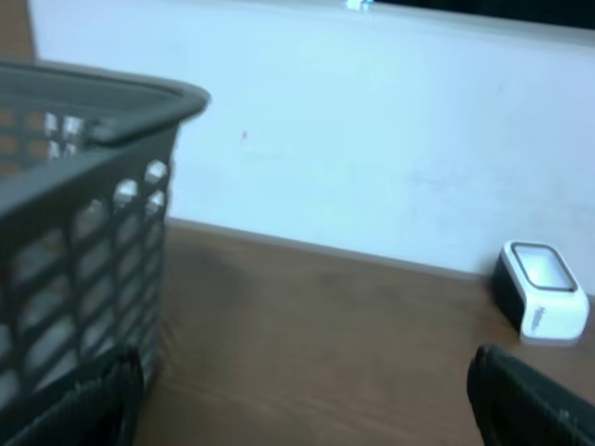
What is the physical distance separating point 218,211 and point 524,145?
1.611 feet

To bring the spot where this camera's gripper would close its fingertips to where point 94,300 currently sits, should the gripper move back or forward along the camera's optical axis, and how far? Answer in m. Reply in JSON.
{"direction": "forward", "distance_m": 0.112}

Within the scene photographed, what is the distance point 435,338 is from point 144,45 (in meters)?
0.60

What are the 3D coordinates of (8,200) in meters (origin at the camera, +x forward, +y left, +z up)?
(0.115, 0.083, 0.007)

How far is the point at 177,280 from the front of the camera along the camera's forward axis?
1.763 ft

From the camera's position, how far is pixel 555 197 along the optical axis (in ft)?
1.94

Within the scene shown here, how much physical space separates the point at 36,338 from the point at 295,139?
0.51m

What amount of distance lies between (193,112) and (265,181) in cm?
42.3

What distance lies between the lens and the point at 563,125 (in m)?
0.56

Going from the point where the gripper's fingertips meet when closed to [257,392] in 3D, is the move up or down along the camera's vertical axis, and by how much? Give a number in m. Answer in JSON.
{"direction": "down", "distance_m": 0.130}

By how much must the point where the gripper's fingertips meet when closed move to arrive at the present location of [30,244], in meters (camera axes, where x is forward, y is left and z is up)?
(0.045, 0.094, 0.026)

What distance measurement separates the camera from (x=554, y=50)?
0.53m

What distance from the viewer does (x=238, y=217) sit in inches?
27.50

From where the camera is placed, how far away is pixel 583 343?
1.707 feet

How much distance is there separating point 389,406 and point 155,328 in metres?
0.24

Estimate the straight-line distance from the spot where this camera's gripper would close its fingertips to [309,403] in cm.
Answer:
32.2

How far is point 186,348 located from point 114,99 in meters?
0.26

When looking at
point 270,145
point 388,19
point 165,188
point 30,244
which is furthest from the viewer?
point 270,145

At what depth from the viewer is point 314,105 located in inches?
23.95

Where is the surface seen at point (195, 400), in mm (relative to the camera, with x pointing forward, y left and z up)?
(371, 95, -164)

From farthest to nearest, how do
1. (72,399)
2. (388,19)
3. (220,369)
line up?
1. (388,19)
2. (220,369)
3. (72,399)

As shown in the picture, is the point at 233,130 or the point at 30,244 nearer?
the point at 30,244

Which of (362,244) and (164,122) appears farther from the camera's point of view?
(362,244)

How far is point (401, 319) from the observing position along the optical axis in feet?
1.71

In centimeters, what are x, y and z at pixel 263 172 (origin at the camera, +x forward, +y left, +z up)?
(66.2, 5.6, 8.2)

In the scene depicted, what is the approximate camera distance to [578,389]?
44.6 cm

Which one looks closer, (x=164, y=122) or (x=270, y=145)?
(x=164, y=122)
